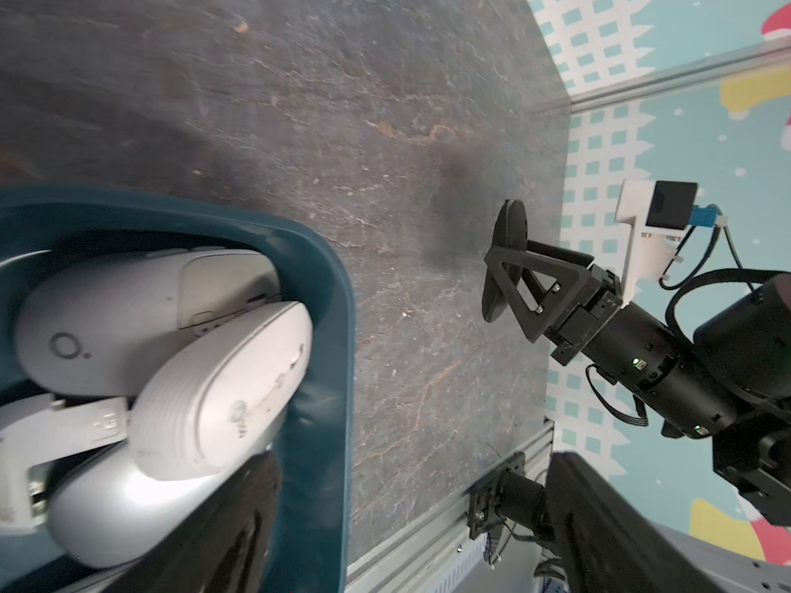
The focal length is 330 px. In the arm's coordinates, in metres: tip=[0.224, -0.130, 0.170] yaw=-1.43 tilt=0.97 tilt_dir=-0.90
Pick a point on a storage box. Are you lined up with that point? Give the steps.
Storage box: pixel (334, 317)
Where the gripper would land, going straight down: (251, 401)
Offset right in the image ≈ 0.056 m
Offset up in the image ≈ 0.029 m
Image right, in the arm's axes = (cos(yaw), sin(yaw)) = (cos(-1.43), sin(-1.43)) = (0.140, -0.990)
Image up, in the arm's axes = (-sin(yaw), cos(yaw)) = (0.990, 0.140)
Move = offset right × image right + offset up × image up = 0.056 × (0.140, -0.990) + 0.029 × (0.990, 0.140) = (0.037, -0.051) m
New position = tip + move = (0.224, -0.130) + (0.037, -0.051) = (0.261, -0.181) m
Length of the move = √(0.037² + (-0.051)²) = 0.063 m
Lined up (within 0.02 m)? 0.063 ≥ 0.02, so no
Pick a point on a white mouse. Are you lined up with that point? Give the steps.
White mouse: pixel (134, 317)
Where the gripper would land, going straight down: (251, 401)
Offset right in the image ≈ -0.035 m
Offset up in the image ≈ 0.037 m
Image right, in the arm's axes = (cos(yaw), sin(yaw)) = (cos(-1.43), sin(-1.43)) = (0.140, -0.990)
Image up, in the arm's axes = (-sin(yaw), cos(yaw)) = (0.990, 0.140)
Move = offset right × image right + offset up × image up = -0.035 × (0.140, -0.990) + 0.037 × (0.990, 0.140) = (0.032, 0.040) m
New position = tip + move = (0.224, -0.130) + (0.032, 0.040) = (0.256, -0.090) m
Length of the move = √(0.032² + 0.040²) = 0.051 m
Lined up (within 0.02 m)? 0.051 ≥ 0.02, so no
